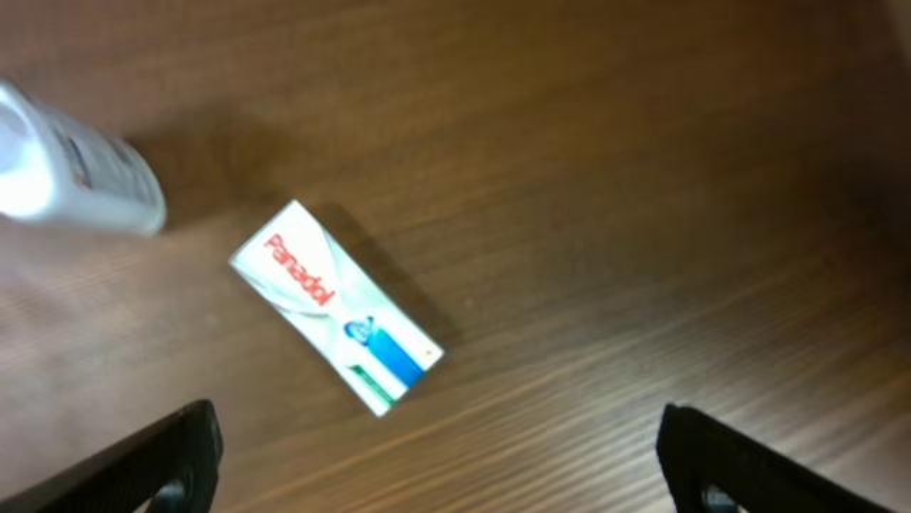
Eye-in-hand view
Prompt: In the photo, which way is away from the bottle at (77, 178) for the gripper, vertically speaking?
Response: down

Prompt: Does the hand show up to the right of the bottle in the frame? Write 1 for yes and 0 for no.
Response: 1

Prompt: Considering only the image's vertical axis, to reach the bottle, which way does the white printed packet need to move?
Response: up

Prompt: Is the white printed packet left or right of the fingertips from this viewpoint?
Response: left

